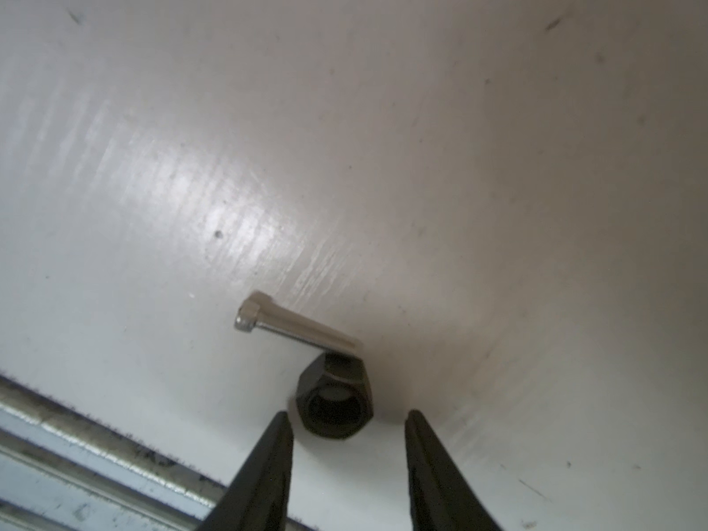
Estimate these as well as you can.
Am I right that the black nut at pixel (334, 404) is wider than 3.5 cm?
no

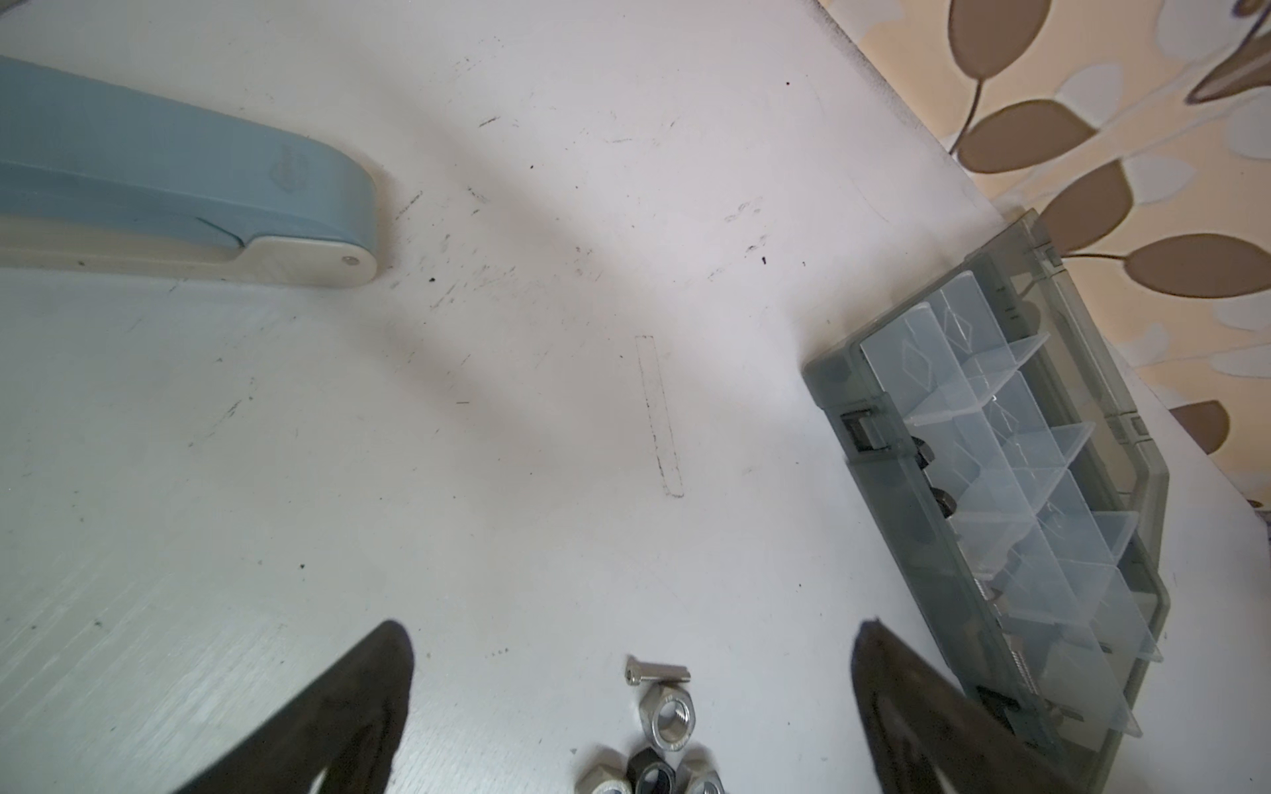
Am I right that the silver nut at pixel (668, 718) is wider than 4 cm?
no

